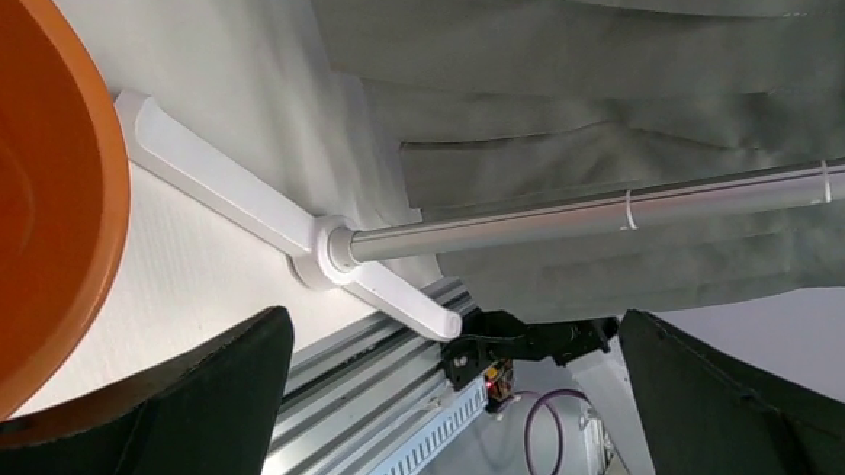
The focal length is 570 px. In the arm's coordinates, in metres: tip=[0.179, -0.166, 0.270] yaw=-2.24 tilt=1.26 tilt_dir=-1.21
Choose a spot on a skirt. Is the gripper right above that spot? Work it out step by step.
Skirt: pixel (610, 79)
Spot straight below the gripper: (28, 300)
Offset right in the image ~ 0.194 m
Offset up in the image ~ 0.135 m
Image right, in the arm's axes = (cos(yaw), sin(yaw)) = (cos(-2.24), sin(-2.24)) = (-0.620, -0.784)
Image up, in the arm's axes = (-sin(yaw), cos(yaw)) = (0.784, -0.620)
Move = offset right * image right + offset up * image up = 0.194 * (-0.620, -0.784) + 0.135 * (0.784, -0.620) = (-0.014, -0.236) m
New position = tip + move = (0.179, -0.166) + (-0.014, -0.236) = (0.165, -0.402) m
Distance to move = sqrt((-0.014)**2 + (-0.236)**2) = 0.236 m
Lined up (within 0.02 m)? 0.236 >= 0.02, so no
